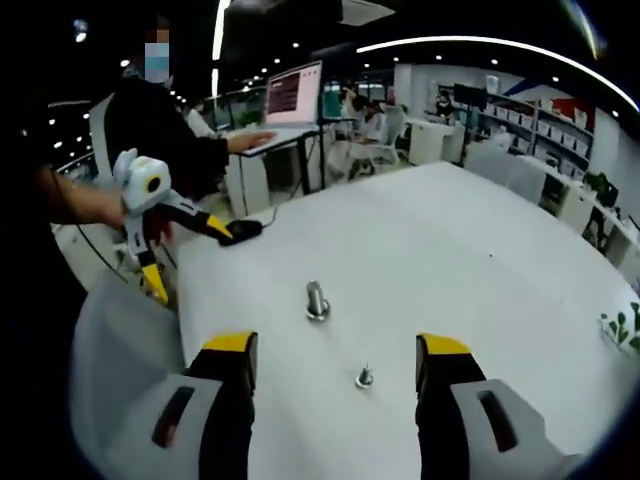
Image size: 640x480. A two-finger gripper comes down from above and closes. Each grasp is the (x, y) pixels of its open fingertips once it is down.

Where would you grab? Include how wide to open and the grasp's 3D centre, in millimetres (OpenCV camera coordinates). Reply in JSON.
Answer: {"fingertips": [[360, 356], [368, 401]], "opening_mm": 62, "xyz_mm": [44, 159, 214]}

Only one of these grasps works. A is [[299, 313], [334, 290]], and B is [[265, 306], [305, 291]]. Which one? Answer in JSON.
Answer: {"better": "A", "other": "finger_hits_object"}

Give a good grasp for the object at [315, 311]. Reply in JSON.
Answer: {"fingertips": [[298, 308], [332, 291]]}

